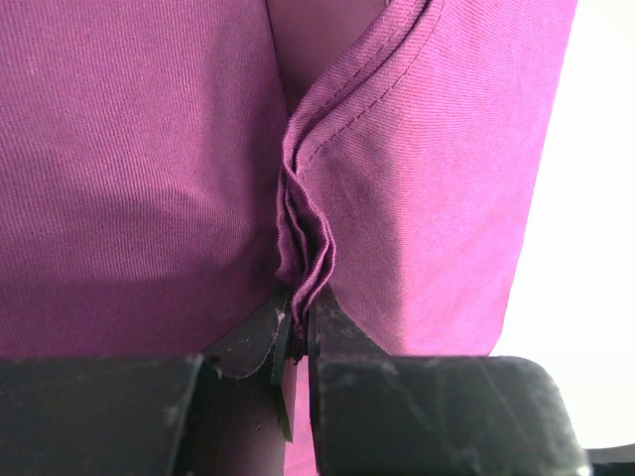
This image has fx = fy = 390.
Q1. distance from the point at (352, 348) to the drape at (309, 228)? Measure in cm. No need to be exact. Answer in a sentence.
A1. The actual distance between the point at (352, 348) and the drape at (309, 228) is close to 5 centimeters.

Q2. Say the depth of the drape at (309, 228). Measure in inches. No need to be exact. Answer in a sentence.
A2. Measured from the camera, the drape at (309, 228) is 5 inches away.

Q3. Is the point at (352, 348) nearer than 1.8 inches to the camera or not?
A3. no

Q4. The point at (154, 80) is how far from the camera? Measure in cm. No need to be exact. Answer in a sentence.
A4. The camera is separated from the point at (154, 80) by 9 centimeters.

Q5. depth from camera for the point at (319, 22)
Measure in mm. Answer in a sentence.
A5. In camera coordinates, the point at (319, 22) has a depth of 110 millimeters.

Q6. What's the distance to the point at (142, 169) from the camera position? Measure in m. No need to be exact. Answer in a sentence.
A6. The camera is separated from the point at (142, 169) by 0.10 meters.

